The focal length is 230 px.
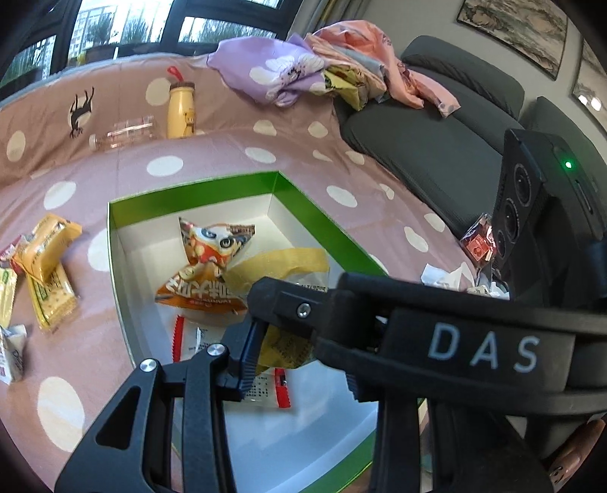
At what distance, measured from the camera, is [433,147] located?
0.609m

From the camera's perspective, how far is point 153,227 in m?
0.212

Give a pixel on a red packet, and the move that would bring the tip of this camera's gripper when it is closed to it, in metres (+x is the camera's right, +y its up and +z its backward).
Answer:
(478, 243), offset (0.458, 0.048, -0.357)

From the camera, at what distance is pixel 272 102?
539 millimetres

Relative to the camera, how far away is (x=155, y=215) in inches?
8.11

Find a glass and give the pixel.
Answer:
[129,133]

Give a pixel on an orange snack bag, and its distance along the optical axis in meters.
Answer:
(205, 273), 0.181 meters

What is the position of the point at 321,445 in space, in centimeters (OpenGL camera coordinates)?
(1.5, -16.4, -14.2)

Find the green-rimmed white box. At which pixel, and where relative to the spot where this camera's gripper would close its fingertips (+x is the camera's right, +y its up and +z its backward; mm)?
[315,212], offset (12, 73, -120)

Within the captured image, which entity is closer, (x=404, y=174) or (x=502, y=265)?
(x=502, y=265)

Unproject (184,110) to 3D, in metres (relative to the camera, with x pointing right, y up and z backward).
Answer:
(-0.272, 0.313, -0.410)

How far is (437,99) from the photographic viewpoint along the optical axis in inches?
21.72

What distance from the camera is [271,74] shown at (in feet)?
1.498

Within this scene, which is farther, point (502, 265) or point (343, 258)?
point (343, 258)

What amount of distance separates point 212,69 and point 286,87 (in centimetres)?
20.2

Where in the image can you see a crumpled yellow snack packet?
(281,266)

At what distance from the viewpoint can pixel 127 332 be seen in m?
0.102

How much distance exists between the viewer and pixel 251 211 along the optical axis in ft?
0.983

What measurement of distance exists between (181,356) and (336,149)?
26.36 inches

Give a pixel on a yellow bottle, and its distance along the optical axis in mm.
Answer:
(182, 110), 408 mm

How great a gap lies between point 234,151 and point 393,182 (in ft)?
1.556

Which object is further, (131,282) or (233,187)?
(233,187)

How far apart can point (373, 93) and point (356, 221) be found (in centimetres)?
56.4
